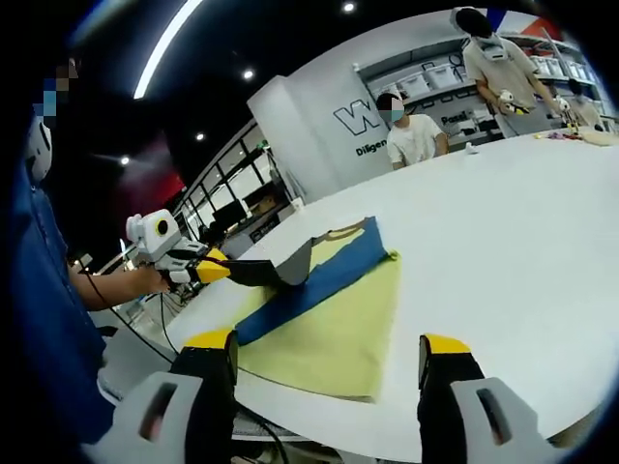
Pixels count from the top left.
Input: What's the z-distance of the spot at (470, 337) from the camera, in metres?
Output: 0.137
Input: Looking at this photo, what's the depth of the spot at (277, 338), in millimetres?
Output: 279
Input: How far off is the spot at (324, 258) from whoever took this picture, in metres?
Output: 0.460
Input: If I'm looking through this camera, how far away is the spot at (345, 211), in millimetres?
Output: 764
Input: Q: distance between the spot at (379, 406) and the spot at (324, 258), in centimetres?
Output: 35.1
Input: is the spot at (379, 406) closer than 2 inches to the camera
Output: no
